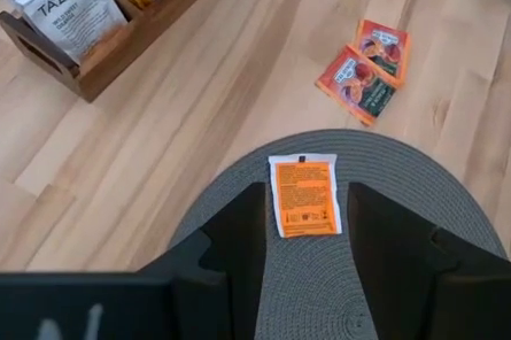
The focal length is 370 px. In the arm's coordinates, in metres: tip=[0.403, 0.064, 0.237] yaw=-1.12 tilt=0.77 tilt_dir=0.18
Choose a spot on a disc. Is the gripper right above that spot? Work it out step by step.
Disc: pixel (307, 283)
Going straight down, the gripper lands at: (220, 258)
Gap right in the image ≈ 0.081 m
Gap up in the image ≈ -0.020 m
Image right, in the arm's axes = (cos(yaw), sin(yaw)) = (cos(-1.12), sin(-1.12)) = (0.436, -0.900)
Image up, in the arm's axes = (-sin(yaw), cos(yaw)) = (0.900, 0.436)
Move = gap right × image right + gap up × image up = 0.081 × (0.436, -0.900) + (-0.020) × (0.900, 0.436) = (0.017, -0.082) m
New position = tip + move = (0.403, 0.064) + (0.017, -0.082) = (0.420, -0.018) m
Distance to move = √(0.017² + (-0.082)²) = 0.084 m
Lined up (within 0.02 m)? 0.084 ≥ 0.02, so no
